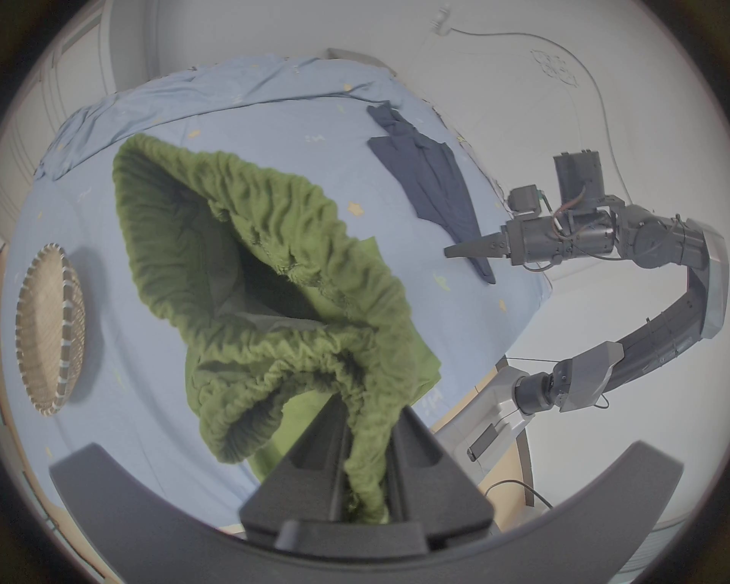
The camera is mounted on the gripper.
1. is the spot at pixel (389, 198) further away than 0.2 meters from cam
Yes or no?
Yes.
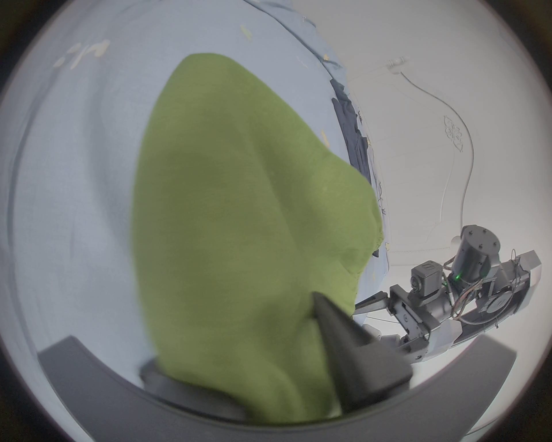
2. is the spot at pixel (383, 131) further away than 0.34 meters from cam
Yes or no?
Yes.
